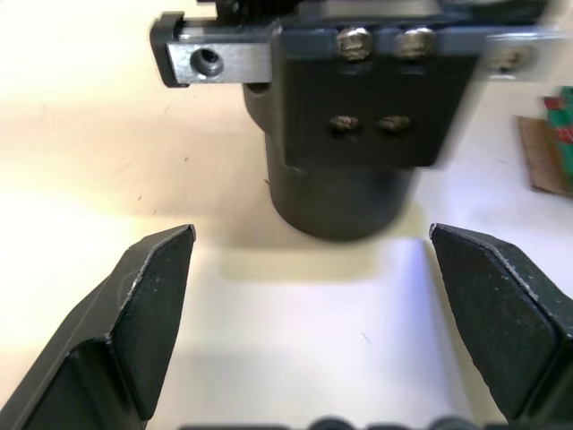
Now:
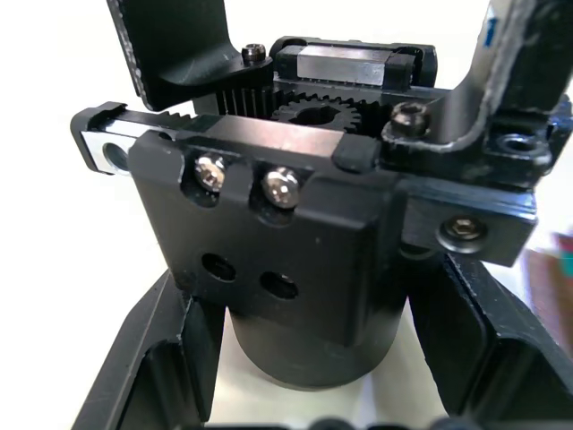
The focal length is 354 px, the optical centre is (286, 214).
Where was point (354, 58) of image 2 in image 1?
out of view
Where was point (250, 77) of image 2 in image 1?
out of view
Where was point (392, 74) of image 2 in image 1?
out of view
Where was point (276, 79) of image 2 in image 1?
out of view
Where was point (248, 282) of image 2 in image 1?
on the gripper
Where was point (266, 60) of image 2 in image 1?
out of view
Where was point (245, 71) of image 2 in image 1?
out of view
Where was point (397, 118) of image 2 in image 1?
out of view
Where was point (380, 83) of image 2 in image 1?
out of view
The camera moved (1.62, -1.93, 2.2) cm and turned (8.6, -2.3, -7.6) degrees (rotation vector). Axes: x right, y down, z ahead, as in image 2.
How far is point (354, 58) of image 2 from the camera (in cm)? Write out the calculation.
Match in image 1: out of view, so can't triangulate
Depth by eye: about 7.0 cm
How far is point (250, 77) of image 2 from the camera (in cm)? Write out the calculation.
Match in image 1: out of view, so can't triangulate
Depth by eye: about 7.1 cm
